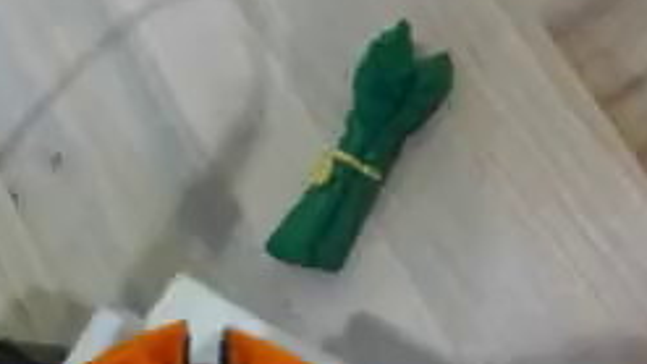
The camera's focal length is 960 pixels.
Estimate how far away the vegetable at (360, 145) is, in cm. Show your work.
Real span ~ 9.2 cm
Edges: (288, 263), (419, 52)
Span in the image = sqrt((419 - 288)**2 + (263 - 52)**2) = 248 px
Depth = focal length * real span / span in the image = 960 * 9.2 / 248 = 35.6 cm
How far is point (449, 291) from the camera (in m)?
0.37
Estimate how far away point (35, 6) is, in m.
0.44
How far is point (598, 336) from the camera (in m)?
0.35
